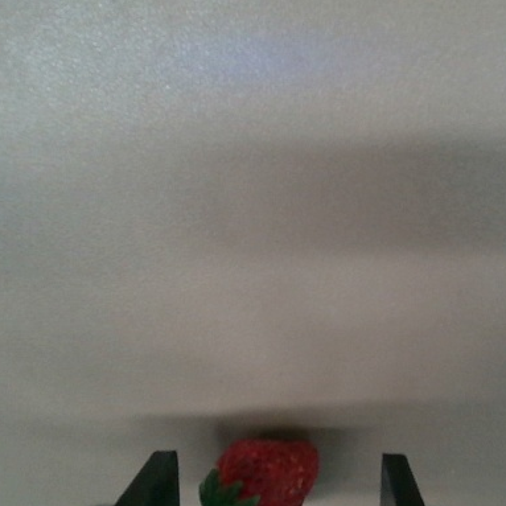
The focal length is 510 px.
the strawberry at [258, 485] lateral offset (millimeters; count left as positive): 6
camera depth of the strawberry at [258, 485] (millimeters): 149
